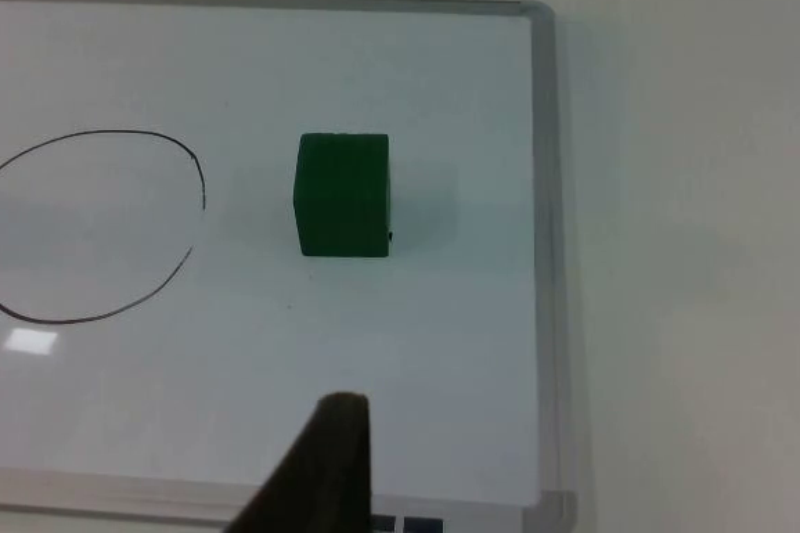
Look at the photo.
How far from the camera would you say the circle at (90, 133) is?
Approx. 0.54 m.

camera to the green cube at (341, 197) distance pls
Approx. 0.43 m.

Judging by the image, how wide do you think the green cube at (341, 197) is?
Approx. 0.05 m.

